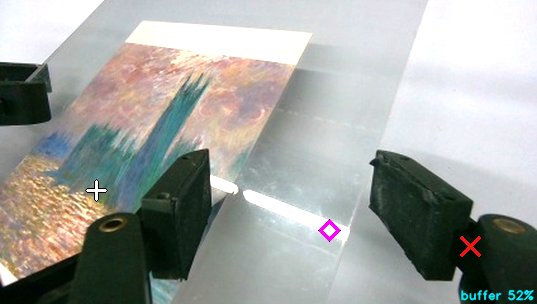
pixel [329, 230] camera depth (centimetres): 13
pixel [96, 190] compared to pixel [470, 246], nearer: pixel [470, 246]
